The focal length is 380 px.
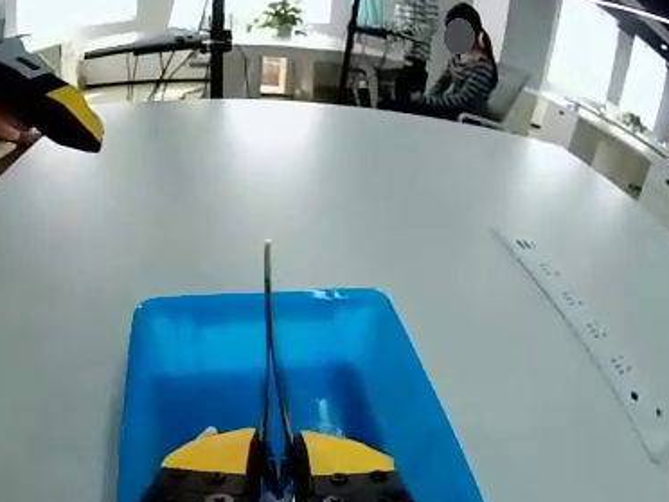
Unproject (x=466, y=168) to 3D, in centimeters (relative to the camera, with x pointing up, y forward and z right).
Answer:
(12.4, 54.1, 20.1)

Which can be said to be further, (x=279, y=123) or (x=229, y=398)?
(x=279, y=123)

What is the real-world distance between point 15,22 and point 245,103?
4.534 meters

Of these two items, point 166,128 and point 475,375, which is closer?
point 475,375

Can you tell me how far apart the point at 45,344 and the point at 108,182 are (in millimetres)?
223

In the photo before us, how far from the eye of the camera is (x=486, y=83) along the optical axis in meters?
1.847

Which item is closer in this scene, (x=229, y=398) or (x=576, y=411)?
(x=229, y=398)

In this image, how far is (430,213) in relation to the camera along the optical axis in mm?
391

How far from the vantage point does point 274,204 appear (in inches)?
13.84

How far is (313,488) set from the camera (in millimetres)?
74

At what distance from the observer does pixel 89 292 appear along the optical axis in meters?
0.217

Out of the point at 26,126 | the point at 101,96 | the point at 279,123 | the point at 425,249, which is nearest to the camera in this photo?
the point at 26,126

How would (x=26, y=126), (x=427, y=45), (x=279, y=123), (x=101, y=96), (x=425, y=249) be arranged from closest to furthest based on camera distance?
1. (x=26, y=126)
2. (x=425, y=249)
3. (x=279, y=123)
4. (x=427, y=45)
5. (x=101, y=96)

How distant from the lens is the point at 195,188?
356mm

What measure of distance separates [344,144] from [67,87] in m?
0.402

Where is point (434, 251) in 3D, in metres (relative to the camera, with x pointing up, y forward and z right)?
(0.000, 0.331, 0.089)

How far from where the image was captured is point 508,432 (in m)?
0.188

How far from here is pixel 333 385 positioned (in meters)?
0.196

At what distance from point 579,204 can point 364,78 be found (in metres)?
1.864

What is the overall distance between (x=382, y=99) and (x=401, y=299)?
2152mm

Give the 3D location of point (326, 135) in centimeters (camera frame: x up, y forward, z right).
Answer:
(17.0, 54.5, -0.9)

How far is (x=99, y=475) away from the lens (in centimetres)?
12.6

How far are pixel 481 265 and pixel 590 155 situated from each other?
9.807 feet
